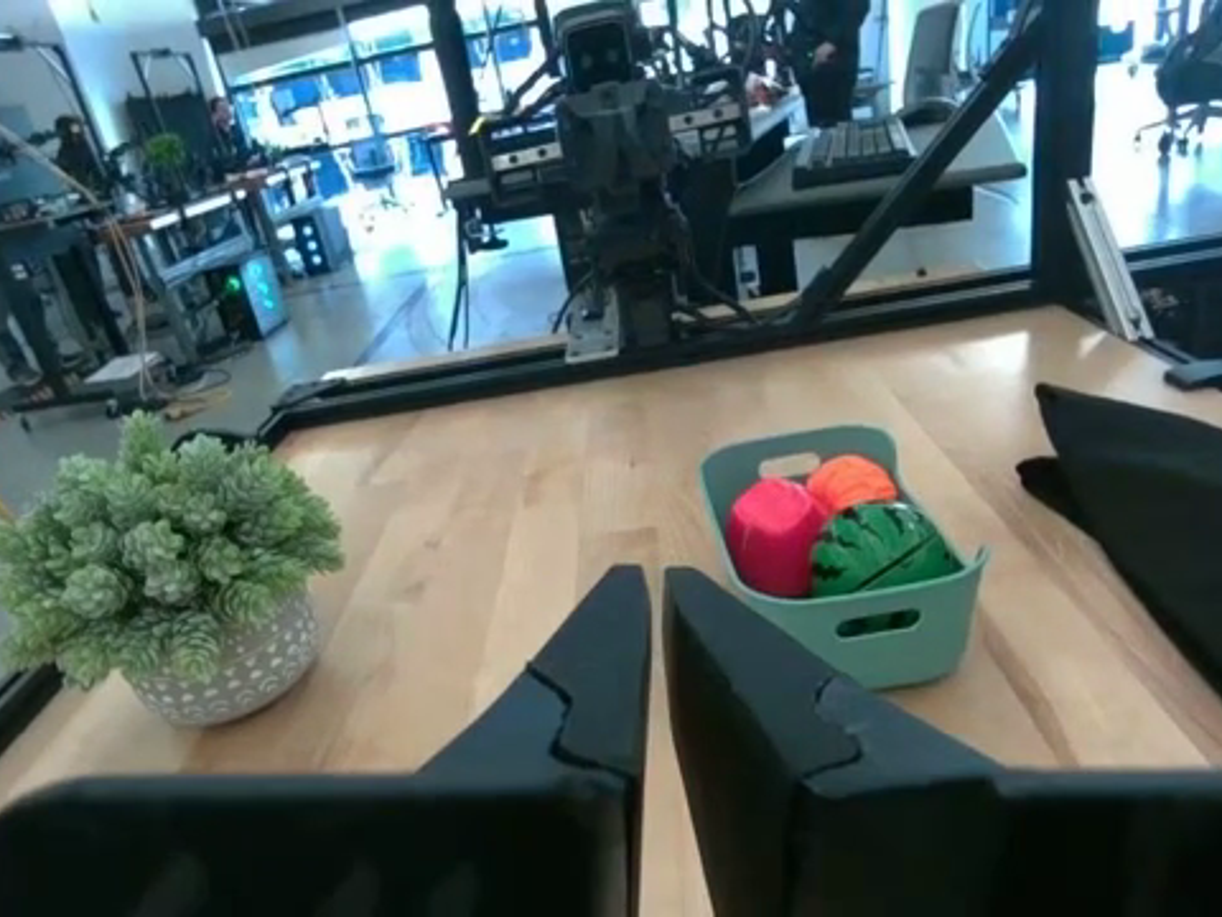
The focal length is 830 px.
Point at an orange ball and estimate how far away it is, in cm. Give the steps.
Location: (851, 482)
Edge pixels: (811, 491), (888, 473)
Span in pixels = √((888 - 811)² + (491 - 473)²) = 79 px
True span ≈ 3.9 cm
Depth = focal length · true span / span in pixels = 830 · 3.9 / 79 = 41.0 cm
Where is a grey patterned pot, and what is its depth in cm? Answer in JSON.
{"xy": [268, 658], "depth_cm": 40.0}
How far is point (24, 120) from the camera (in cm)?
412.4
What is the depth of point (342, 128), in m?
4.512
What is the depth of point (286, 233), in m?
4.859
